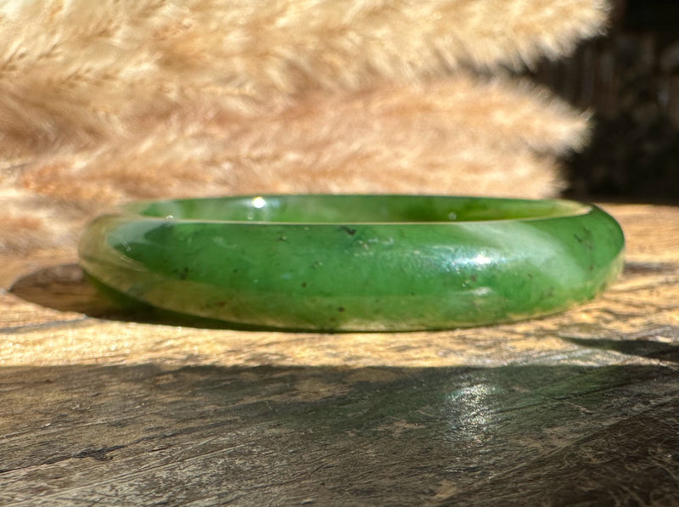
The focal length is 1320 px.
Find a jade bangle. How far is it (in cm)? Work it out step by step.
Position in the image: (356, 258)
Edge pixels: (80, 254), (619, 258)
Span in pixels = √((619 − 80)² + (258 − 254)²) = 539 px
True span ≈ 6.4 cm
Distance from the camera = focal length × true span ÷ span in pixels = 1320 × 6.4 ÷ 539 = 15.7 cm
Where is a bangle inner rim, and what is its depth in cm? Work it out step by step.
Position in the image: (354, 208)
Edge pixels: (123, 208), (588, 208)
Span in pixels = 588 − 123 = 465 px
True span ≈ 6.9 cm
Distance from the camera = focal length × true span ÷ span in pixels = 1320 × 6.9 ÷ 465 = 19.6 cm
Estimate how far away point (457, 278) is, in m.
0.153
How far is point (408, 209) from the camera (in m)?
0.198
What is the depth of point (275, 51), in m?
0.209
